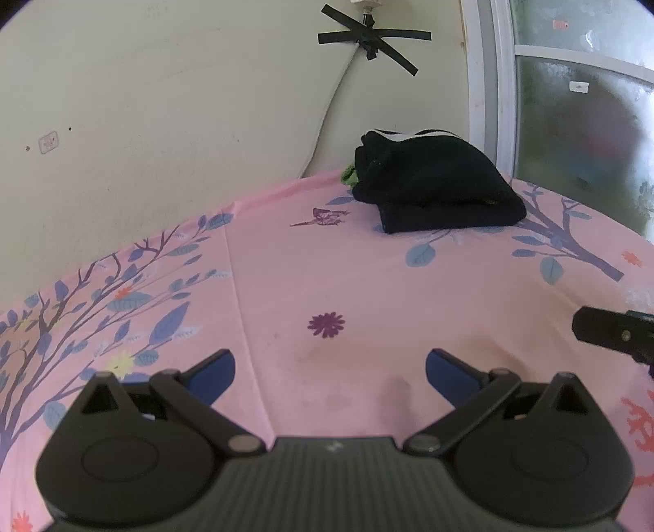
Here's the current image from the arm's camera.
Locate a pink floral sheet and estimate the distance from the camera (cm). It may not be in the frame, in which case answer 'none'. <327, 278>, 26.7 cm
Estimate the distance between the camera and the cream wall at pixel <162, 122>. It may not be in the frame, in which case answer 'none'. 32.7 cm.
